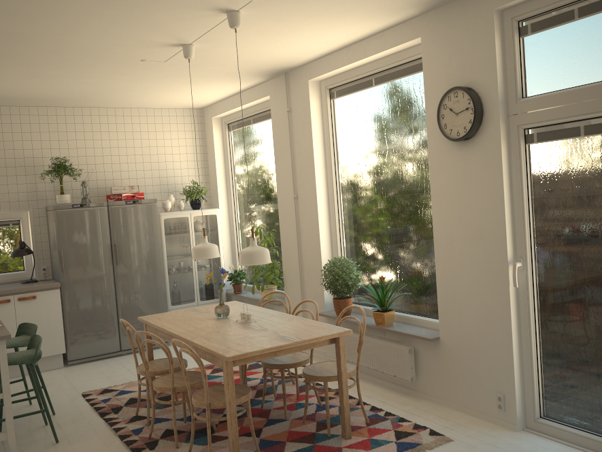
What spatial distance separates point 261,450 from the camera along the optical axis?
3976 millimetres

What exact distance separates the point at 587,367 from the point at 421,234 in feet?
5.38

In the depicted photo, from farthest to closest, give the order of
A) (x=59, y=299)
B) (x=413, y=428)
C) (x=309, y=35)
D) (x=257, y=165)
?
1. (x=257, y=165)
2. (x=59, y=299)
3. (x=309, y=35)
4. (x=413, y=428)

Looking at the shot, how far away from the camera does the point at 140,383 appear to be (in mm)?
4646

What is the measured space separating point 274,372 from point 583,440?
114 inches

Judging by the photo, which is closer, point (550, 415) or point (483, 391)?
point (550, 415)

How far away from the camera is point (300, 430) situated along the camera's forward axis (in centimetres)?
426

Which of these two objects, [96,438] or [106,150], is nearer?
[96,438]

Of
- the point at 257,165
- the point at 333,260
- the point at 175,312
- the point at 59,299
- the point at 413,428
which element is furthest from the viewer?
the point at 257,165

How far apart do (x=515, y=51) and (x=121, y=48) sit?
2.90 metres

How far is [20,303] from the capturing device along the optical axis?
6.28m

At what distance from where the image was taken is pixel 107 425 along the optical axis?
4.67 metres

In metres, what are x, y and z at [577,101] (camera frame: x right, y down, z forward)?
(1.60, -0.72, 3.48)

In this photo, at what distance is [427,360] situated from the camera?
183 inches

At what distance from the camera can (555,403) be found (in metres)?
3.83

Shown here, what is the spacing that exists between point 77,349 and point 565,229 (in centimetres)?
519

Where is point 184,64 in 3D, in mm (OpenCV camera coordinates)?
(-1037, -1432, 5361)

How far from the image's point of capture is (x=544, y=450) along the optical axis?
3.66 m

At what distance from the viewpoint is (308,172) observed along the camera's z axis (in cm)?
587

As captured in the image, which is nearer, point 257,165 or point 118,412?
point 118,412

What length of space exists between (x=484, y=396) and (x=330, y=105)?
2988 millimetres

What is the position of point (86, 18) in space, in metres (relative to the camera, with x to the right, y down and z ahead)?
(-1.38, -1.34, 3.90)

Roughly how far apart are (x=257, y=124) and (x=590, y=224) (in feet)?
14.2
